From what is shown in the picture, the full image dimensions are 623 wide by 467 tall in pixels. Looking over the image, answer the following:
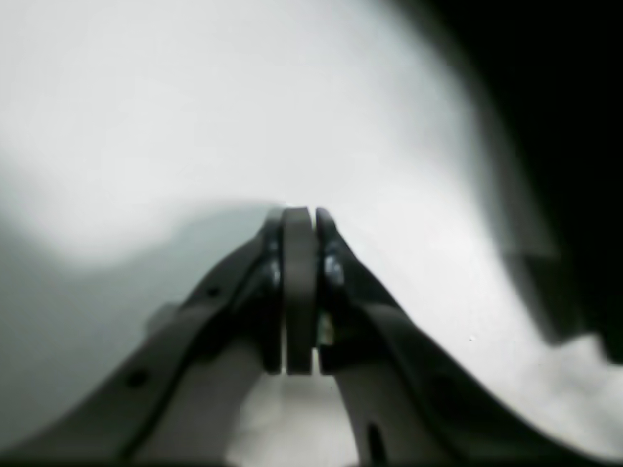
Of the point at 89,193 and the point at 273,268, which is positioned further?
the point at 89,193

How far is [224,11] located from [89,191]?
7.6cm

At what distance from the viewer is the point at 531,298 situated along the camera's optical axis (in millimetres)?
130

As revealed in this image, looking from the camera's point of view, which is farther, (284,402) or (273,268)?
(284,402)

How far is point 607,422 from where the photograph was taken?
0.434ft

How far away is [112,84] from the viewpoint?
12.9cm

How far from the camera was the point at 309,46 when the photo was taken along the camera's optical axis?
0.414 feet

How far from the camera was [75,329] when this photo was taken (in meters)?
0.137

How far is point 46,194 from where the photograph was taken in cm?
13.3

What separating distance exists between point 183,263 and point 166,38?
76mm

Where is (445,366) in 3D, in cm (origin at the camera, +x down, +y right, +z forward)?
(2.2, 2.2, 6.6)

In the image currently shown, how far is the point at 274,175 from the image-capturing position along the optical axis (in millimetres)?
130

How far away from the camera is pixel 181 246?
133 millimetres

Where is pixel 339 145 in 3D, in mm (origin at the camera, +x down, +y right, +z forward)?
(-29, 9, 128)

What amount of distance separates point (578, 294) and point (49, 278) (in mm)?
182

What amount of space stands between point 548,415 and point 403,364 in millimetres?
101

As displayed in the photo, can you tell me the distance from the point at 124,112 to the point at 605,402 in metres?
0.188

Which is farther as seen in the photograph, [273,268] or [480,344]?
[480,344]

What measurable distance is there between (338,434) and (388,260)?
0.063 meters

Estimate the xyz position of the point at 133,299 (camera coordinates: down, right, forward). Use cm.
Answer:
(2.4, -6.3, 13.5)

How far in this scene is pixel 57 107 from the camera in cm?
13.1
